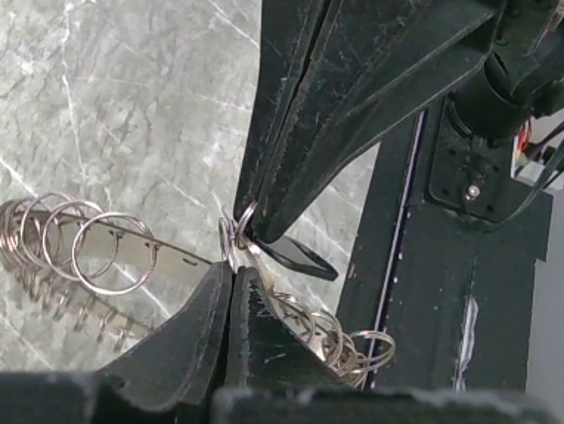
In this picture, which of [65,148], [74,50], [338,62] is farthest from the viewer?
[74,50]

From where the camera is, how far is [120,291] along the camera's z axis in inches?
15.70

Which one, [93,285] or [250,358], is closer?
[250,358]

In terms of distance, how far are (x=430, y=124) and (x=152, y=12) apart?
0.265m

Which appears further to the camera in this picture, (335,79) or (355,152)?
(355,152)

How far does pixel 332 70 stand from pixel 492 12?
4.4cm

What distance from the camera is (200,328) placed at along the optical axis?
0.326 feet

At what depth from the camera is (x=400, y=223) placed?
47.4 centimetres

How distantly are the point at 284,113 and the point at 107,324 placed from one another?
11.99 inches

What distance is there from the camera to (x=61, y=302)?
0.390 m

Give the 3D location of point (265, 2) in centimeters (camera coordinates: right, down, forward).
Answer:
(-0.4, -4.4, 12.0)

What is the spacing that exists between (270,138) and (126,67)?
0.379 metres

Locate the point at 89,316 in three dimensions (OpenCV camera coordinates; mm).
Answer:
(-132, 72, 391)

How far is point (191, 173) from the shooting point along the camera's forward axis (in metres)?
0.450

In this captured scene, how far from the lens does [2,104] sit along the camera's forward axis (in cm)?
43.8

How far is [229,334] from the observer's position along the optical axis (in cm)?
10.0

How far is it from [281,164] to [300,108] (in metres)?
0.016

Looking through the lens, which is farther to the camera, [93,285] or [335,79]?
[93,285]

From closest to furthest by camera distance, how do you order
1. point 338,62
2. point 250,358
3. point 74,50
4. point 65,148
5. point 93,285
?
point 250,358
point 338,62
point 93,285
point 65,148
point 74,50

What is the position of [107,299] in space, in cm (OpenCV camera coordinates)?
(-12.2, 6.1, 39.8)

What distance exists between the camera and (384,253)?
0.462m

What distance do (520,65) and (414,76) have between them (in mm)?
308

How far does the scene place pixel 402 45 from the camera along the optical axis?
0.441 ft
